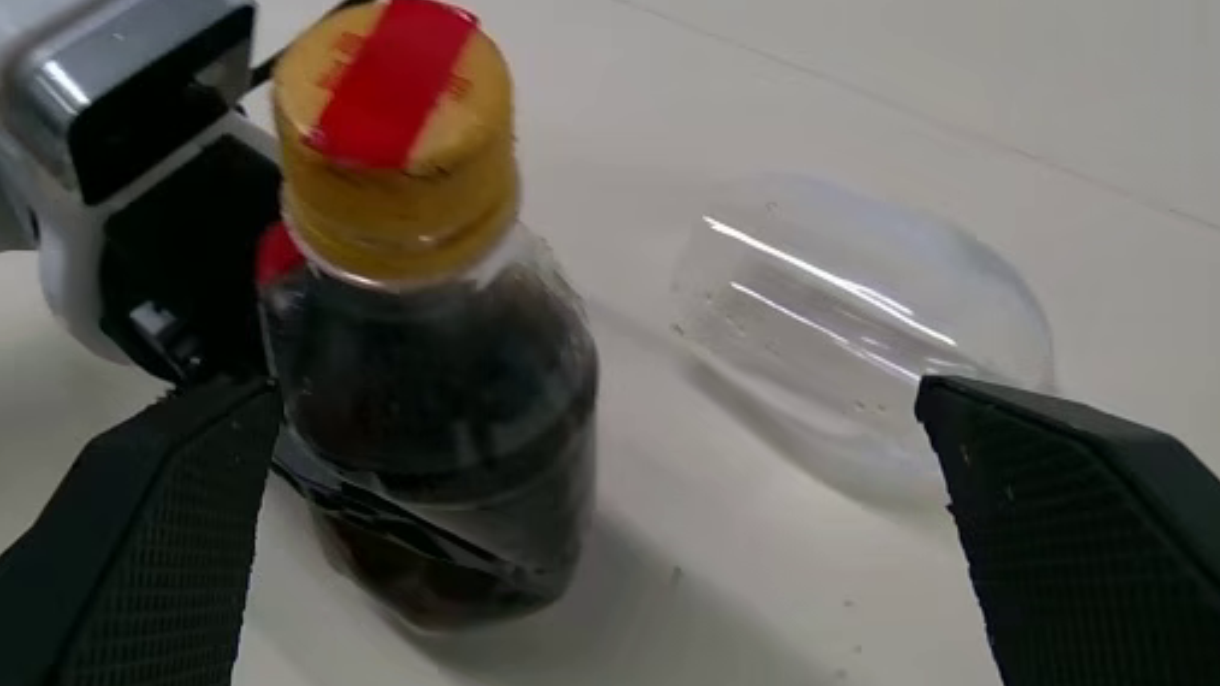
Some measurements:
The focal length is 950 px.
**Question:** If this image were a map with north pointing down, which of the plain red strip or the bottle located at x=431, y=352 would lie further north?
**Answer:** The bottle.

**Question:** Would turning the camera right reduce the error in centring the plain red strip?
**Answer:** No.

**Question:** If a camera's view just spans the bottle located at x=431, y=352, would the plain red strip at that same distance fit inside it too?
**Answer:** Yes.

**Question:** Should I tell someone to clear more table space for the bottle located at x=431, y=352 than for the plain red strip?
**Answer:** Yes.

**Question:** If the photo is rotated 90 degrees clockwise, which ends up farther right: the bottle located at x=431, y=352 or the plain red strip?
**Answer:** The plain red strip.

